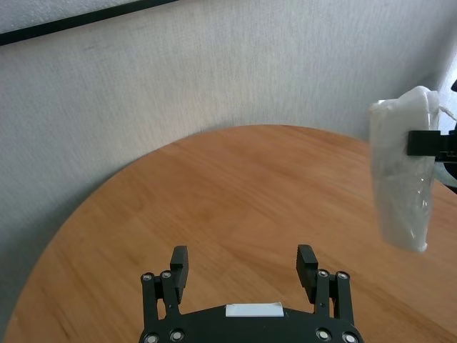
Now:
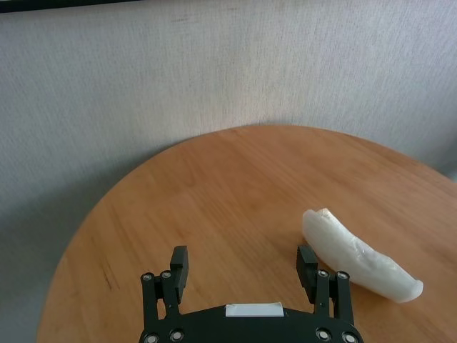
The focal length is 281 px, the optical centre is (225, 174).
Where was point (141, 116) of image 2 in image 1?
[76, 150]
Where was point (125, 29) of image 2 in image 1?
[33, 67]
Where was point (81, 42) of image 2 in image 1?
out of view
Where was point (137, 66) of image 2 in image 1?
[57, 102]
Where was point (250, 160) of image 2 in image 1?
[196, 170]
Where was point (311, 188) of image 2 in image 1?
[258, 185]
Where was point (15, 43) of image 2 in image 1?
out of view
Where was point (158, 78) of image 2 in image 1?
[84, 109]
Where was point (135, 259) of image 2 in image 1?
[91, 298]
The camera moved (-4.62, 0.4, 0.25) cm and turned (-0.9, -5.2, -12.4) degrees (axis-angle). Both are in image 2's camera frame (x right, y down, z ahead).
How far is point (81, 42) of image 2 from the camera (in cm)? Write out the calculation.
Match in image 1: out of view, so can't triangulate
Depth ≈ 37.8 cm
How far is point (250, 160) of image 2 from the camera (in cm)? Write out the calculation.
Match in image 1: (196, 170)
Lens distortion: small
Without the rotation = (196, 170) rotated by (0.9, 5.2, 12.4) degrees = (223, 162)
Disparity in x = 223 - 250 = -27 px
Pixels from centre = 223 - 225 = -2 px
Depth = (focal length · move right - pixels from centre · move ahead) / disparity = (281 · (-4.62) - (-2) · 0.25) / (-27) = (-1298.22 - (-0.5)) / (-27) = -1297.72 / (-27) = 48.1 cm
